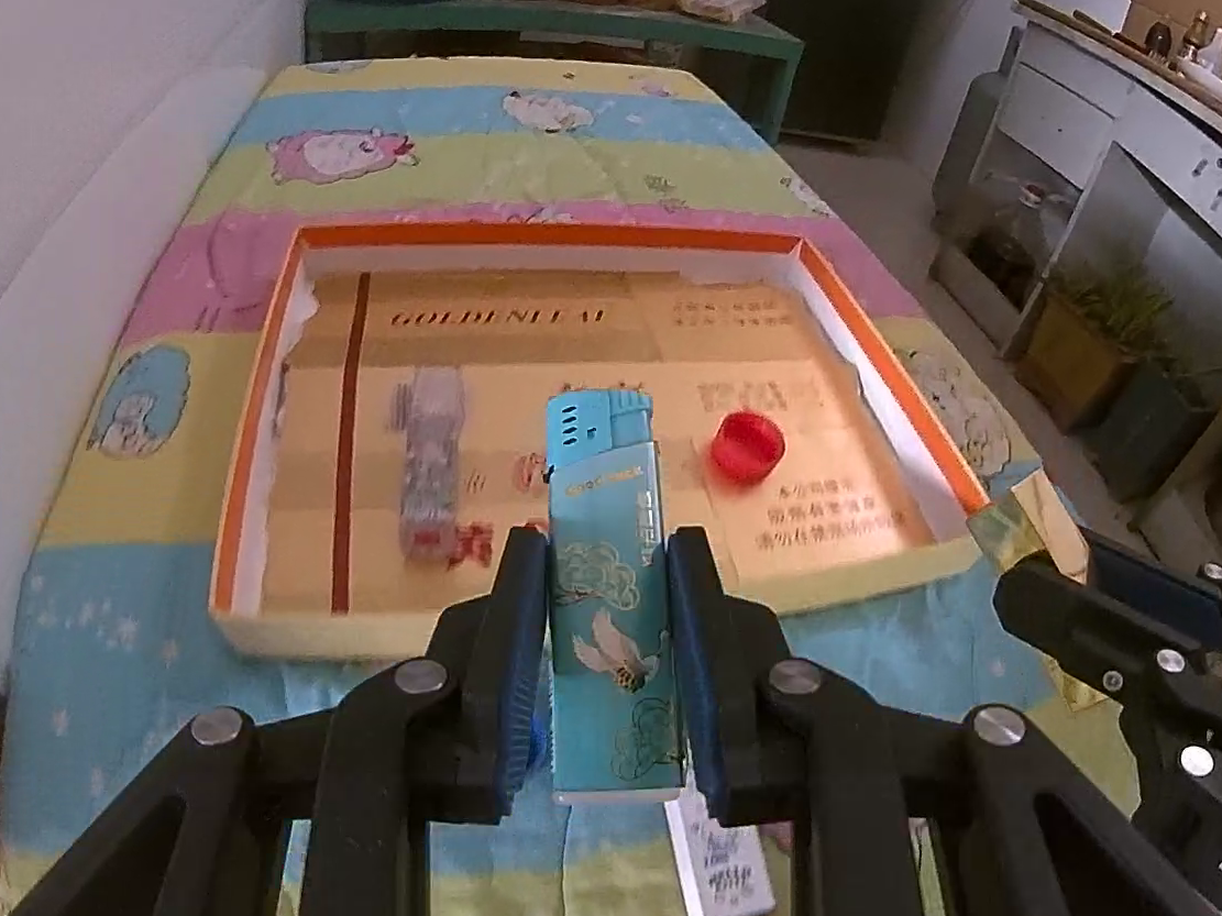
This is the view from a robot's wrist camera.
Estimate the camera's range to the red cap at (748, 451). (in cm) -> The camera is 29.3 centimeters from the red cap at (748, 451).
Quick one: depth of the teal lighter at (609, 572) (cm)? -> I'd estimate 11.8 centimeters.
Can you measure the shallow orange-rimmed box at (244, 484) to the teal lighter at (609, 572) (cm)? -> The distance is about 16.5 centimeters.
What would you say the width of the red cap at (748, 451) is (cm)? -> Something like 3.0 centimeters.
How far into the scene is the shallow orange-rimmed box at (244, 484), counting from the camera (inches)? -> It's roughly 8.5 inches from the lens.
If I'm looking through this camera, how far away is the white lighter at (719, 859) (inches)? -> About 6.3 inches from the camera.
